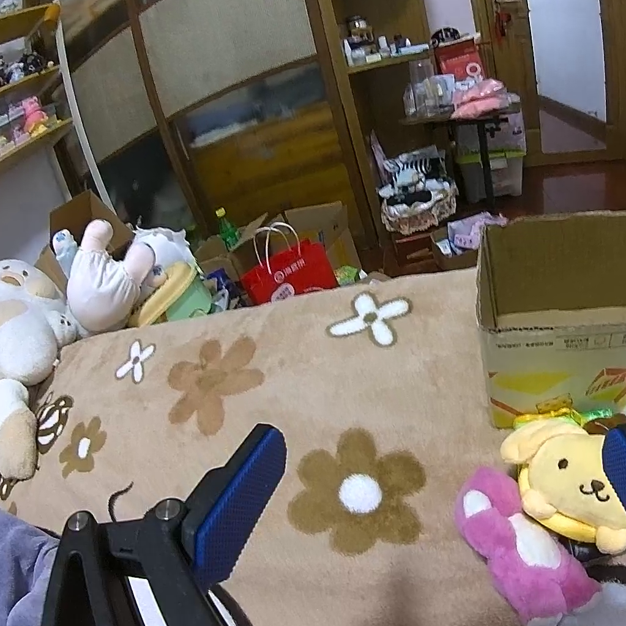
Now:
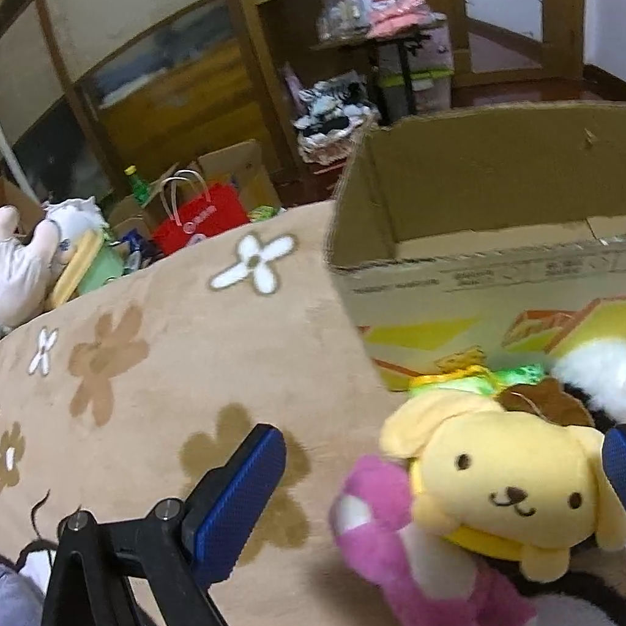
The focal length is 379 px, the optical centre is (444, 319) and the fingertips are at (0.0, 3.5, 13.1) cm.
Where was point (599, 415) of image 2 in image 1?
out of view
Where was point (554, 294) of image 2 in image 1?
[625, 356]
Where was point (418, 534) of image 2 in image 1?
[523, 520]
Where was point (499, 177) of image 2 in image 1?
[583, 268]
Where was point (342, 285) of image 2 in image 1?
[488, 341]
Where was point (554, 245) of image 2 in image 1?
out of view
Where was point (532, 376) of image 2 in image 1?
[605, 416]
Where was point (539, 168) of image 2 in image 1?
[614, 262]
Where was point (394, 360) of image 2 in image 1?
[507, 402]
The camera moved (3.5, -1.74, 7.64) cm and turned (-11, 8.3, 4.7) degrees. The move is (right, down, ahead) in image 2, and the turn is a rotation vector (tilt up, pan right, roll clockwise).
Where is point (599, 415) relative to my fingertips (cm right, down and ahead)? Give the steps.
Same point in image 1: out of view, so can't triangulate
Depth ≈ 17.6 cm
Right of the camera ≈ 7.9 cm
Down from the camera ≈ 4.9 cm
From the fingertips = (right, down, depth) − fingertips = (7.9, 4.9, 17.6) − (0.0, 3.5, 13.1) = (7.9, 1.4, 4.5) cm
Between the fingers? no
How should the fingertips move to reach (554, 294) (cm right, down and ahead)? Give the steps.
Same point in image 1: (625, 356)
Lens distortion: too large to triangulate
Depth ≈ 16.4 cm
Right of the camera = (x − centre x) × depth / focal length = (554 − 444) × 16.4 / 379 = 4.8 cm
Down from the camera = (y − centre y) × depth / focal length = (294 − 319) × 16.4 / 379 = -1.1 cm
From the fingertips = (right, down, depth) − fingertips = (4.8, -1.1, 16.4) − (0.0, 3.5, 13.1) = (4.8, -4.6, 3.3) cm
Between the fingers? no
